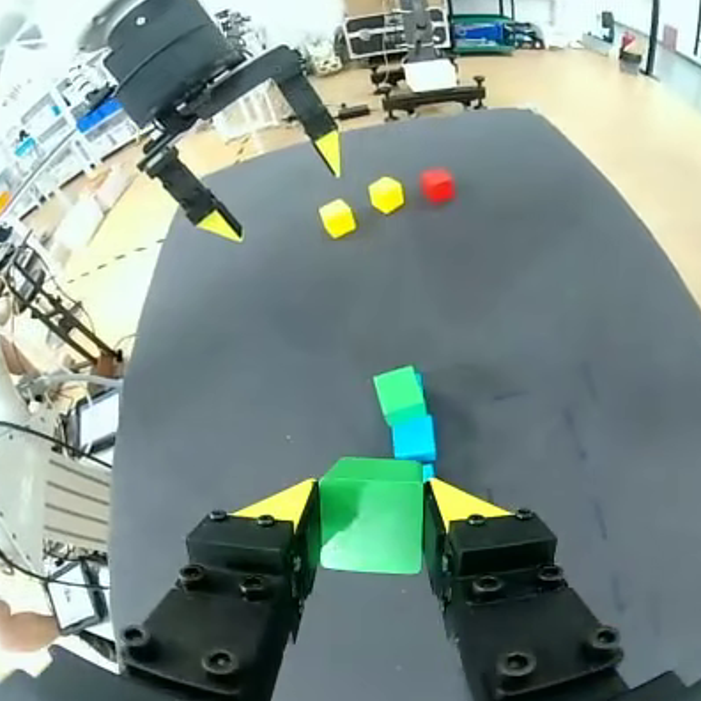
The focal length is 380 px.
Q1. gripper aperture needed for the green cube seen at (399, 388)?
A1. 3.2 centimeters

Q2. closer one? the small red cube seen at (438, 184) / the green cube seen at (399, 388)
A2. the green cube

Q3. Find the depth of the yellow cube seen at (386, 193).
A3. 42.7 centimeters

